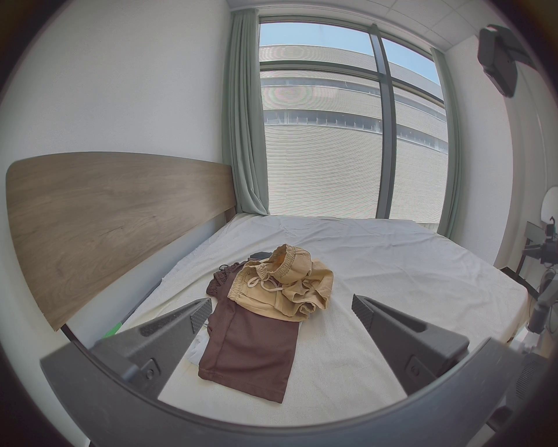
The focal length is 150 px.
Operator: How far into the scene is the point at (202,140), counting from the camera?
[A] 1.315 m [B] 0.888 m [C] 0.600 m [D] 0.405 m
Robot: [B]
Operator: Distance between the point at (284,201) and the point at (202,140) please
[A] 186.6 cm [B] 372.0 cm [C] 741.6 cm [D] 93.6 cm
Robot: [D]
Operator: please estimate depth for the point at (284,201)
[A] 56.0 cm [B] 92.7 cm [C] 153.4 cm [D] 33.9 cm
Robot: [C]
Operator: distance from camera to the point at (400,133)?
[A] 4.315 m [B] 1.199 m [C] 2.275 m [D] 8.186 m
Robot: [B]
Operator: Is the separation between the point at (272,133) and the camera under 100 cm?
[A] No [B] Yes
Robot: [A]
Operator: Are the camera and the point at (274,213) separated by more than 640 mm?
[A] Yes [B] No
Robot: [A]
